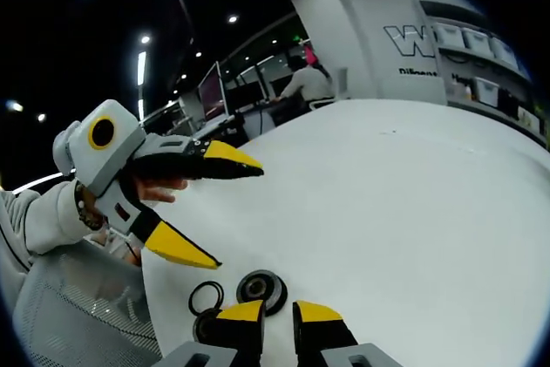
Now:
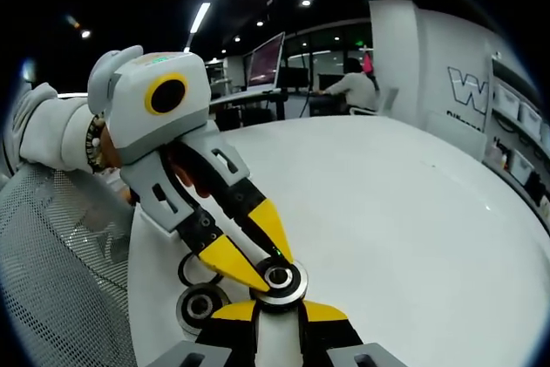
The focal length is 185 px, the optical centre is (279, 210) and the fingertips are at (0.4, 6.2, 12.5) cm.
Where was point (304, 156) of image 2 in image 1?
[268, 172]
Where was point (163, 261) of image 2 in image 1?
[177, 297]
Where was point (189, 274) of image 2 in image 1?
[197, 305]
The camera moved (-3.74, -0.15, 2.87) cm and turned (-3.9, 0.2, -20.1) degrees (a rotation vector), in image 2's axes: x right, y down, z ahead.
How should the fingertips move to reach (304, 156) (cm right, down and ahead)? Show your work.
Match in image 1: (268, 172)
Lens distortion: small
With the camera's turn undone = (268, 172) rotated by (3.9, -0.2, 20.1) degrees = (283, 157)
Shift in x = 283 − 304 = -21 px
Pixels from centre = 283 − 279 = 4 px
Depth = (focal length × move right − pixels from centre × move ahead) / shift = (185 × (-3.74) − 4 × 2.87) / (-21) = (-691.9 − 11.48) / (-21) = -703.38 / (-21) = 33.5 cm
Right of the camera ≈ 4.7 cm
Down from the camera ≈ -10.2 cm
From the fingertips = (right, down, depth) − fingertips = (4.7, -10.2, 33.5) − (0.4, 6.2, 12.5) = (4.3, -16.4, 21.0) cm
Would closing now pinch that exact spot? no
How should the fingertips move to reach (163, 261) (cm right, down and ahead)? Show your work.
Match in image 1: (177, 297)
Lens distortion: too large to triangulate
Depth ≈ 15.6 cm
Right of the camera ≈ -11.8 cm
Down from the camera ≈ 5.1 cm
From the fingertips = (right, down, depth) − fingertips = (-11.8, 5.1, 15.6) − (0.4, 6.2, 12.5) = (-12.2, -1.1, 3.1) cm
Would closing now pinch that exact spot? no
